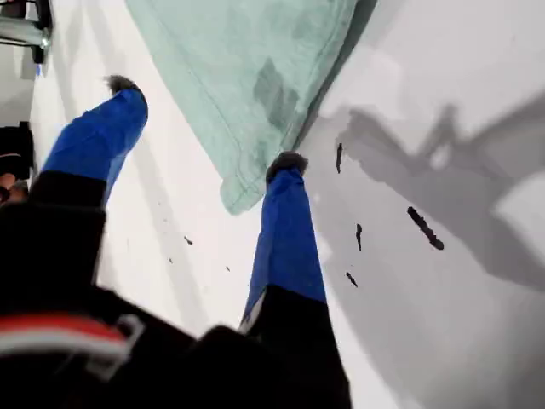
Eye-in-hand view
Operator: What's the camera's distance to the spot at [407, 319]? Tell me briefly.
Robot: About 0.176 m.
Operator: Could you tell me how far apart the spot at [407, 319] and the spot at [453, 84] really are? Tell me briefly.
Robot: 0.095 m
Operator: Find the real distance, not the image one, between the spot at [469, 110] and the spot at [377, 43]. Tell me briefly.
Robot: Straight line: 0.047 m.
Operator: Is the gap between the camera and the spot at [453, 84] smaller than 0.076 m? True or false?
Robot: False.
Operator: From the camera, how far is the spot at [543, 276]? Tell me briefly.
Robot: I'd estimate 0.133 m.
